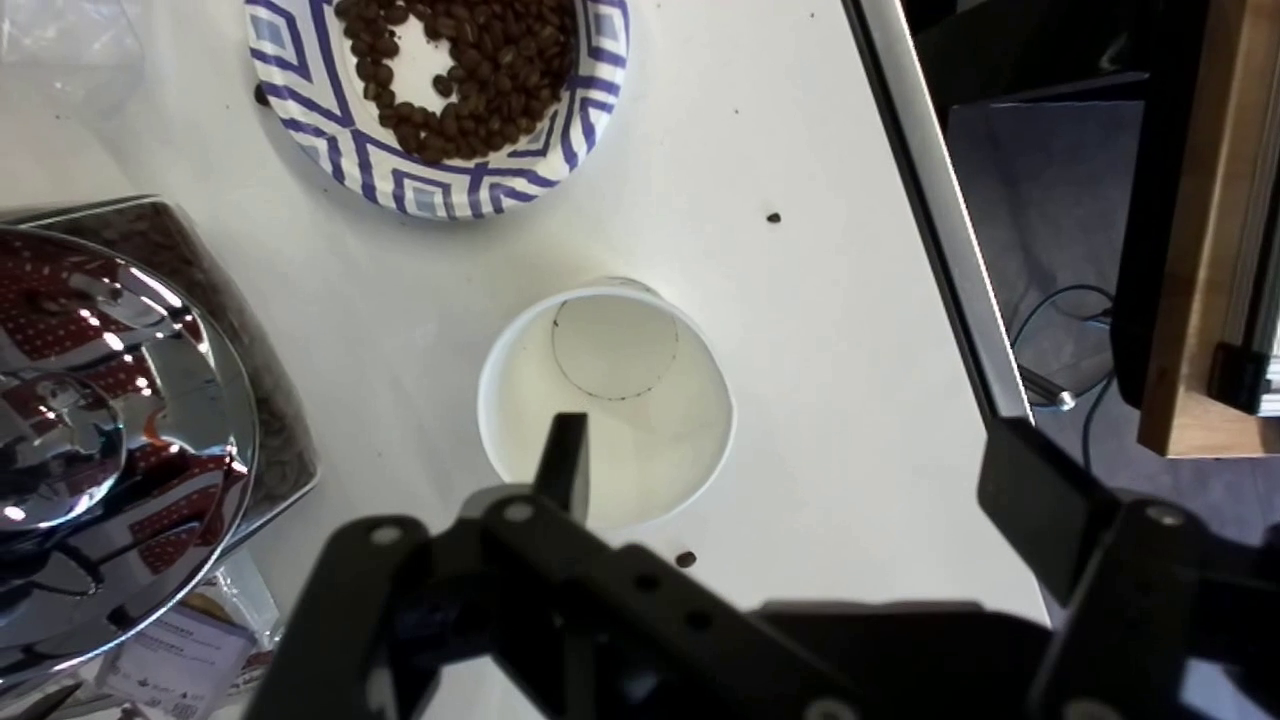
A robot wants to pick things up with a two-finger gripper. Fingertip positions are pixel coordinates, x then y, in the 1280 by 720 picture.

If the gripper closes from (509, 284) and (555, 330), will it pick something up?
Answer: Yes

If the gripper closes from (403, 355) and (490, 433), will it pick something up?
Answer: No

